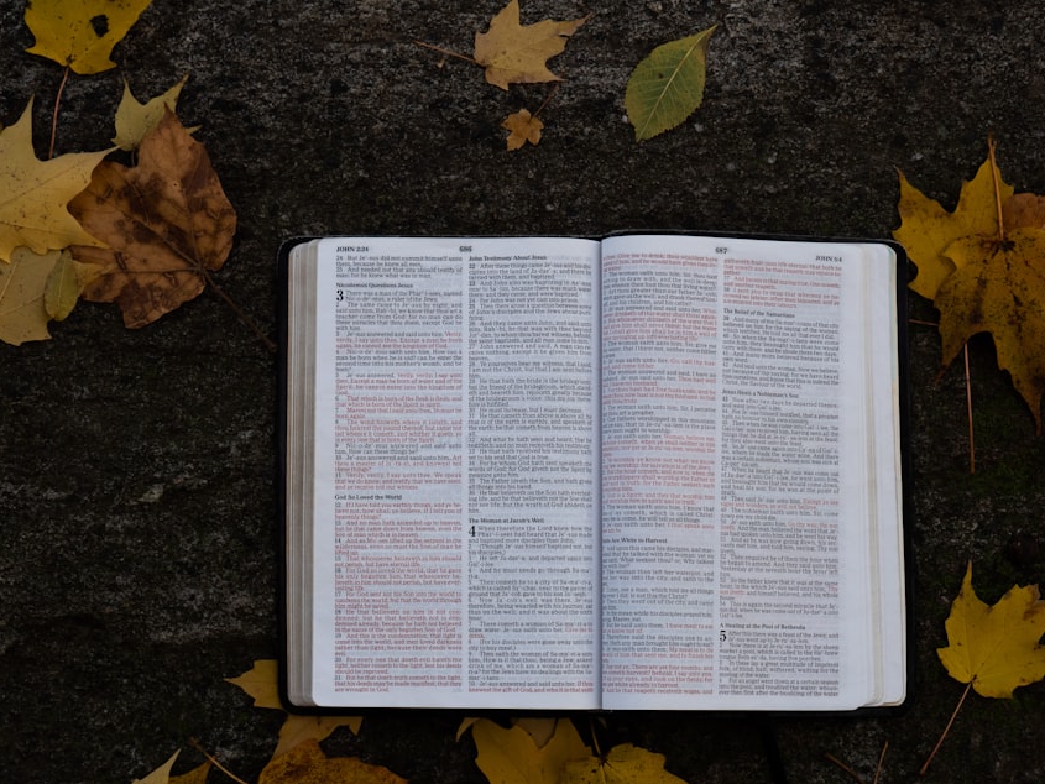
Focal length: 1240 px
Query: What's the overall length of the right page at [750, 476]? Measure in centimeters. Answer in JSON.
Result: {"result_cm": 20.4}
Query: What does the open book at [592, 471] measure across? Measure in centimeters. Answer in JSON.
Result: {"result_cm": 26.9}
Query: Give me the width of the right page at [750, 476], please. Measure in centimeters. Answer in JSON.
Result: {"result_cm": 13.0}
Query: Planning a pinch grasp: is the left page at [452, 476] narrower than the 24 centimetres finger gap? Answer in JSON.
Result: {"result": true}
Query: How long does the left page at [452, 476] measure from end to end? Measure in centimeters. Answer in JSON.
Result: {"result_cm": 20.5}
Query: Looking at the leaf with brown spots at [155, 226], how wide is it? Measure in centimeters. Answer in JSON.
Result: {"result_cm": 7.3}
